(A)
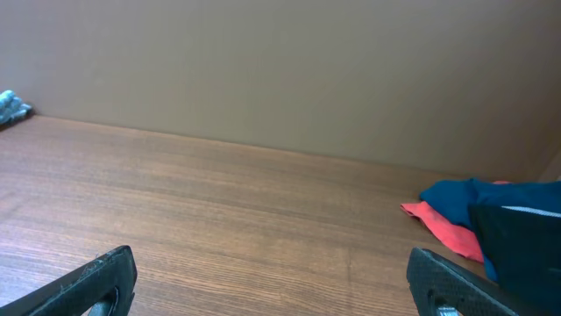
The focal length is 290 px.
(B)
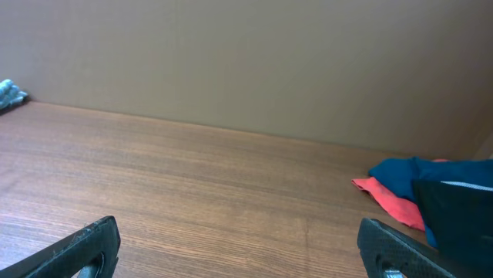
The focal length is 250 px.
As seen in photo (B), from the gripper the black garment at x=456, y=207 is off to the right.
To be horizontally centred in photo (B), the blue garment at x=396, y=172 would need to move left.
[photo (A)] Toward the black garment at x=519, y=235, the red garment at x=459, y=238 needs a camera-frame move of 4.3cm to the right, 1.7cm up and 4.9cm back.
